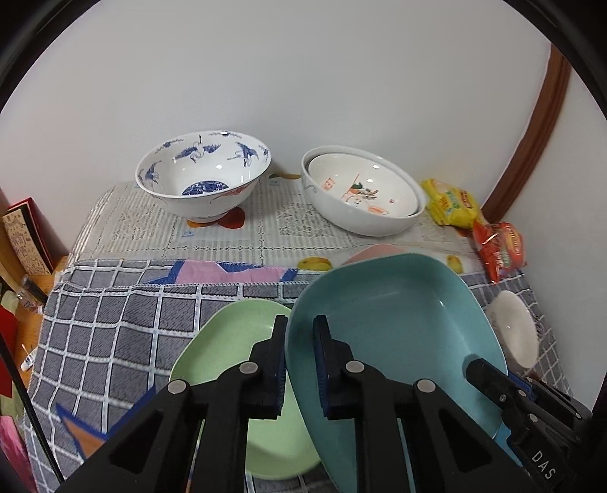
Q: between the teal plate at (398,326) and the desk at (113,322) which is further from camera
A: That would be the desk.
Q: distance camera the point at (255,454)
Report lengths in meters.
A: Roughly 0.14 meters from the viewpoint.
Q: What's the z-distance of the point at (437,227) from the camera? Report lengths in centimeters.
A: Estimated at 40 centimeters.
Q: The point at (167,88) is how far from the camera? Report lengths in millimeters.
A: The point at (167,88) sits about 239 millimeters away.
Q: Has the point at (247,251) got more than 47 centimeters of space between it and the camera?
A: no
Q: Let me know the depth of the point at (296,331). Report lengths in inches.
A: Depth: 4 inches.
